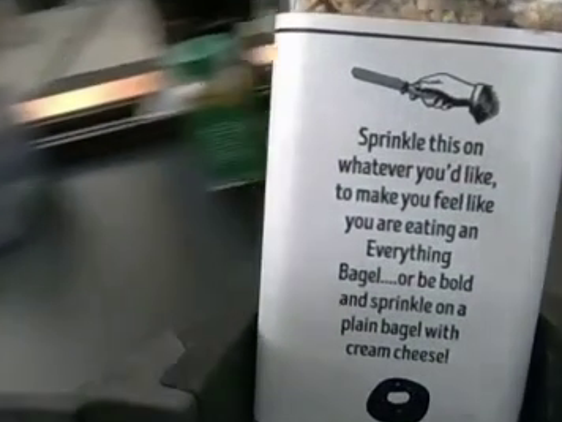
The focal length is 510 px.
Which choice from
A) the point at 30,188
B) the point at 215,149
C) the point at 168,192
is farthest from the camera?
the point at 30,188

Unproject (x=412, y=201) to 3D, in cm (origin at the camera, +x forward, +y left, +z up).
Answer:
(7.3, -1.9, 0.1)

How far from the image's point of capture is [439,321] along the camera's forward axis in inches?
2.94

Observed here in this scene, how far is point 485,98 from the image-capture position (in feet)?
0.225

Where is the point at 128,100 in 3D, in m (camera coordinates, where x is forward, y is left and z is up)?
(0.545, 0.157, 0.115)

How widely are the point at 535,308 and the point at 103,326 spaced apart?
287 millimetres

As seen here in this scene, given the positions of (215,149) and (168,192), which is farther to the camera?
(168,192)

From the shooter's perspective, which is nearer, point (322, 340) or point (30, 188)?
point (322, 340)

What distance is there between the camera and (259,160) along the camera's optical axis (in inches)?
15.59

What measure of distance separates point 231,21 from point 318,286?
41.7cm

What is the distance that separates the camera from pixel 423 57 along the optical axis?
6.9cm

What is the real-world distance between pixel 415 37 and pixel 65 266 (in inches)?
13.84

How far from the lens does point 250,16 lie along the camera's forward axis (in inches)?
17.98

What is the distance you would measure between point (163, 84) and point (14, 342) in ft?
1.022

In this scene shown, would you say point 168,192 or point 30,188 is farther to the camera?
point 30,188

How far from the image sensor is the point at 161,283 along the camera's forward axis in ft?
1.093

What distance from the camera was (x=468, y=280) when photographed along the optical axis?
2.87 inches

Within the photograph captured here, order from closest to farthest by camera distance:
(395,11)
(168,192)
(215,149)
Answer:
(395,11), (215,149), (168,192)

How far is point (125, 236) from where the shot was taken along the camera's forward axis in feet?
1.253

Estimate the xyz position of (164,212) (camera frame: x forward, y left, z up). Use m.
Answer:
(0.394, 0.086, -0.001)

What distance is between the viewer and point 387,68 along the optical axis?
7.0 centimetres

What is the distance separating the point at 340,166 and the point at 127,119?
465mm

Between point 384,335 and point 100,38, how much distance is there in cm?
388.8
